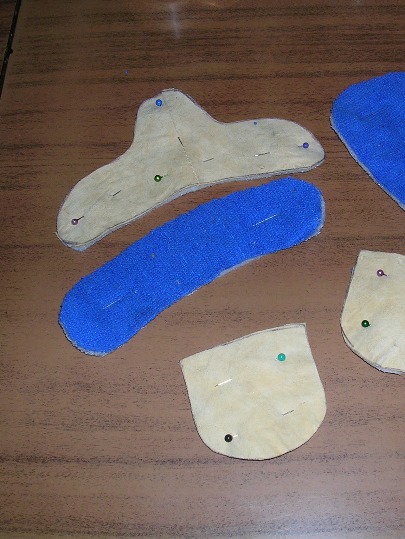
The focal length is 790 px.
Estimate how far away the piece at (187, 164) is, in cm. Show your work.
Edges: (57, 232), (318, 140)
Physical size ≈ 17.0 cm
Size in the image = √((318 − 57)² + (232 − 140)²) = 277 px
Distance = focal length × physical size / size in the image = 790 × 17.0 / 277 = 48.5 cm
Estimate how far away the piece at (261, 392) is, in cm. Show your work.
Edges: (192, 416), (320, 378)
Physical size ≈ 7.1 cm
Size in the image = √((320 − 192)² + (416 − 378)²) = 134 px
Distance = focal length × physical size / size in the image = 790 × 7.1 / 134 = 41.9 cm
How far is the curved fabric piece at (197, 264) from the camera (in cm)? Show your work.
Edges: (63, 331), (314, 186)
Physical size ≈ 16.8 cm
Size in the image = √((314 − 63)² + (331 − 186)²) = 290 px
Distance = focal length × physical size / size in the image = 790 × 16.8 / 290 = 45.8 cm
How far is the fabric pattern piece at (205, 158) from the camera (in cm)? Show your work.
Edges: (57, 232), (317, 140)
Physical size ≈ 17.0 cm
Size in the image = √((317 − 57)² + (232 − 140)²) = 276 px
Distance = focal length × physical size / size in the image = 790 × 17.0 / 276 = 48.7 cm
